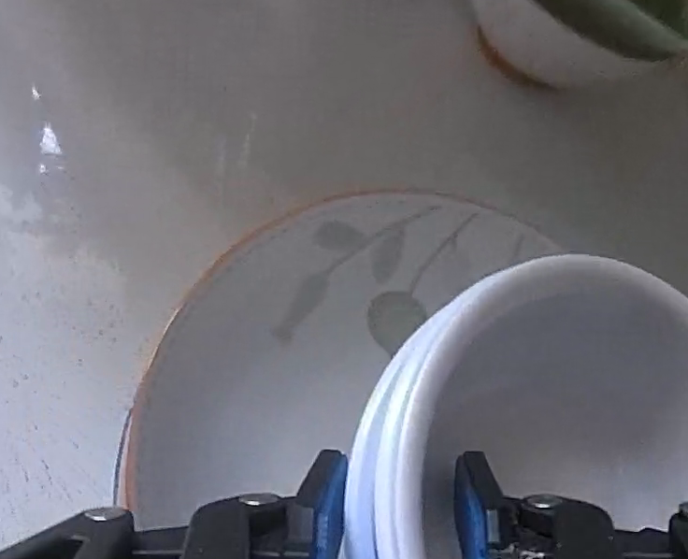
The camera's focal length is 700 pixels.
measured distance the point at (221,423) to the leaf-patterned plate near (266,365) - 2.4 centimeters
est. distance the point at (333,226) to the point at (652,21) - 16.2 centimeters
Distance (the point at (34,499), the point at (291,71)) - 20.4 centimeters
